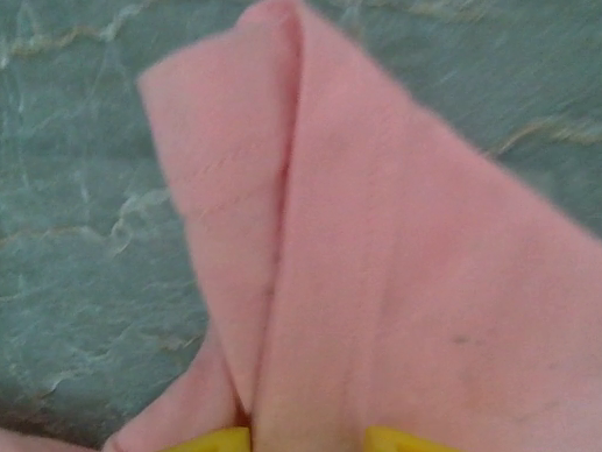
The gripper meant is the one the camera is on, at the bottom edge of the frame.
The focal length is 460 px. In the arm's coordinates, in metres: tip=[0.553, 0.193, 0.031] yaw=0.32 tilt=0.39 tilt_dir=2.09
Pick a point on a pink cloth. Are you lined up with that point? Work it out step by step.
Pink cloth: at (394, 291)
Where the gripper would land: (307, 446)
Offset right in the picture ~ 0.017 m
Offset up in the picture ~ 0.032 m
Picture right, in the arm's axes = (cos(yaw), sin(yaw)) = (cos(0.32), sin(0.32)) = (0.949, 0.315)
Picture up, in the arm's axes = (-sin(yaw), cos(yaw)) = (-0.315, 0.949)
Move = offset right * picture right + offset up * picture up = 0.017 * (0.949, 0.315) + 0.032 * (-0.315, 0.949) = (0.006, 0.036) m
Target = tip + move = (0.553, 0.193) + (0.006, 0.036) = (0.559, 0.229) m
Distance to move = sqrt(0.006**2 + 0.036**2) = 0.036 m
Lined up (within 0.02 m)? 0.036 >= 0.02, so no
